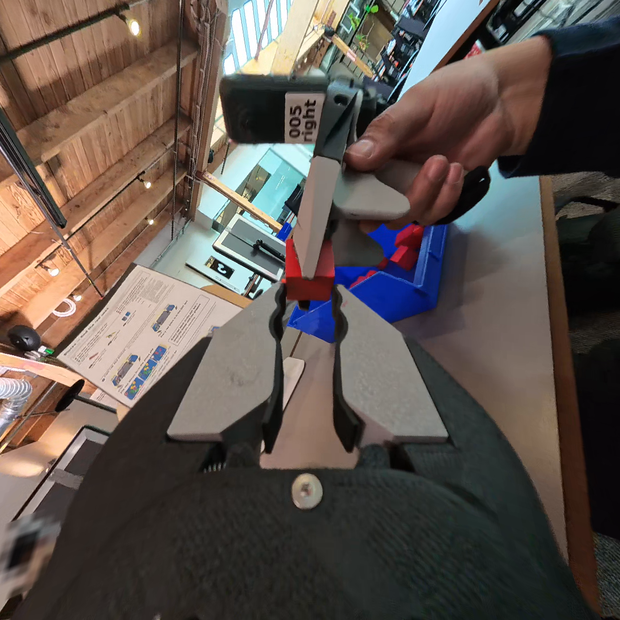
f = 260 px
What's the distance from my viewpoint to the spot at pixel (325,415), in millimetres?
Estimated at 432 millimetres.

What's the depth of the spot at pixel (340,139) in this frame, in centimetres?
Around 14.0 centimetres.

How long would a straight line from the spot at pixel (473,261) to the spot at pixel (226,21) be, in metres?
Somewhere around 5.243 metres.

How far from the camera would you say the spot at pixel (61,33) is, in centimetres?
It's roughly 231.7 centimetres from the lens.

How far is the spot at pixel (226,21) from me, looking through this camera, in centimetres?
It's about 356.5 centimetres away.

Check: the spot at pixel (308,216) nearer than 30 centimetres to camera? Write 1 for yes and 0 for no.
1

